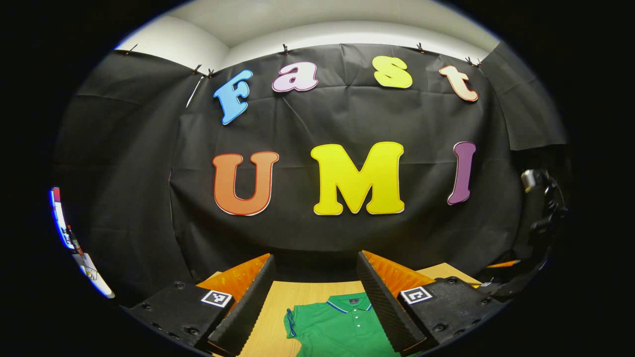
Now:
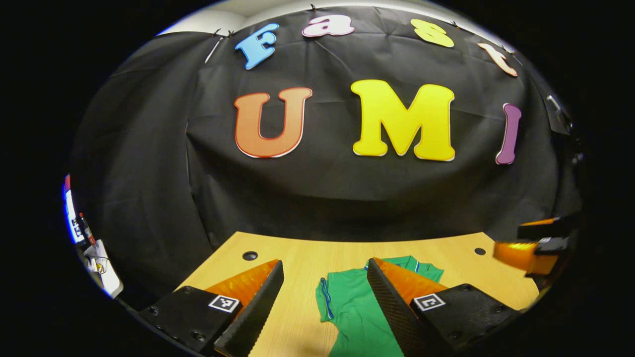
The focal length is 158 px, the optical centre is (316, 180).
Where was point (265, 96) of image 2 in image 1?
[239, 157]
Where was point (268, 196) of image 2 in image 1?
[242, 246]
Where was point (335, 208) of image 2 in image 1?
[300, 257]
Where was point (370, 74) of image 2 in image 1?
[327, 137]
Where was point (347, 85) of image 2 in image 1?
[307, 149]
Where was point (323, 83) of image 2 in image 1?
[288, 146]
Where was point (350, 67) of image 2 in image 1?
[311, 130]
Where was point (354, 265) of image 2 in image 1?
[318, 300]
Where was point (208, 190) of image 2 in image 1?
[191, 236]
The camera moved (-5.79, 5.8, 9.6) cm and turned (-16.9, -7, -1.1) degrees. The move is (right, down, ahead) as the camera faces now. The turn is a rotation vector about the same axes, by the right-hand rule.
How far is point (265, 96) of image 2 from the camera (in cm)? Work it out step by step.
Same point in image 1: (239, 157)
Lens distortion: too large to triangulate
Depth by eye ≈ 46.2 cm
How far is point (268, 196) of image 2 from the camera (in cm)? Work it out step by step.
Same point in image 1: (242, 246)
Lens distortion: too large to triangulate
Depth by eye ≈ 53.7 cm
